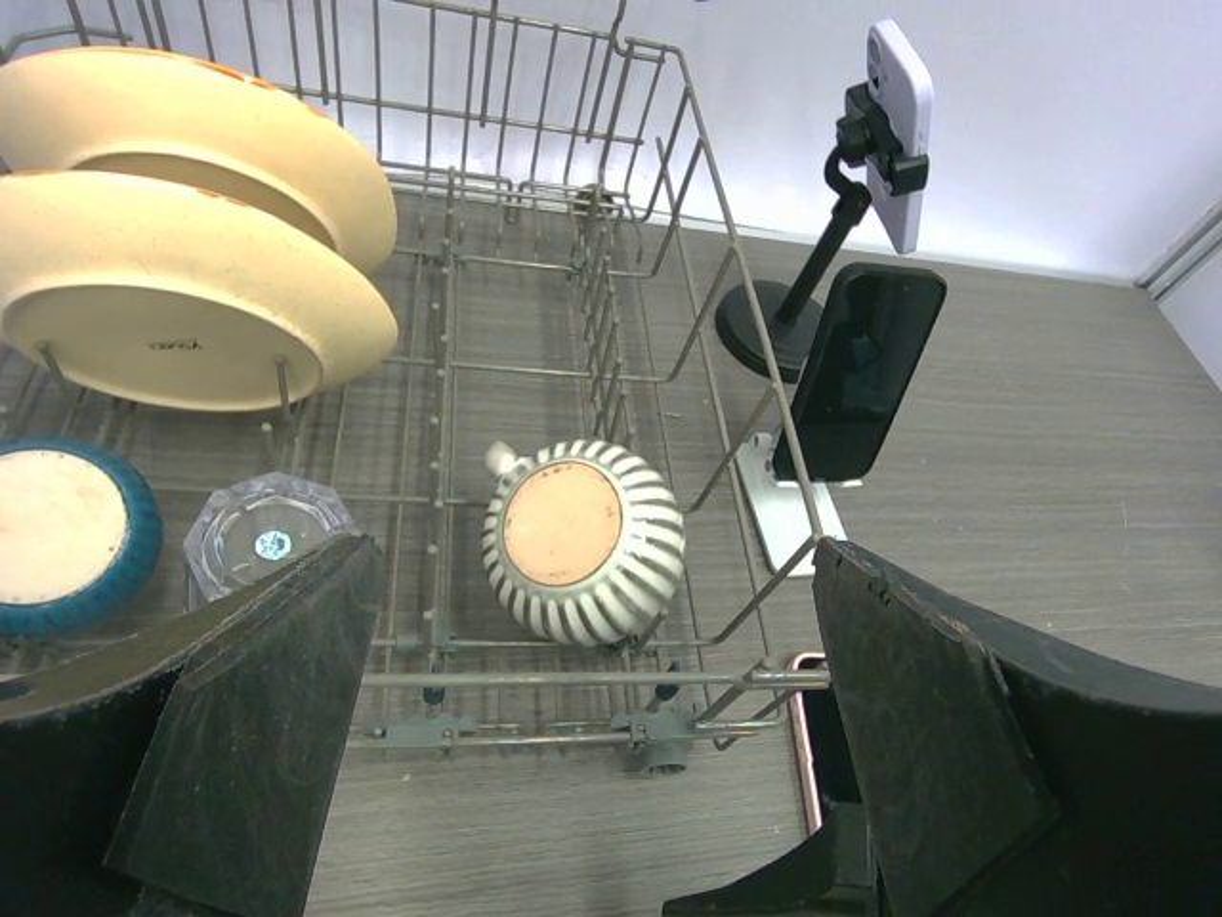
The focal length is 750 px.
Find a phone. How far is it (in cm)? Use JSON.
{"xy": [875, 325], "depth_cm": 44.0}
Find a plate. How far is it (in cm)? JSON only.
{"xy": [146, 113], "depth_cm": 33.1}
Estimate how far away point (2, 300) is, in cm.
30.5
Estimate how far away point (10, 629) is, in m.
0.286
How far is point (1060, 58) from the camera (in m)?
0.658
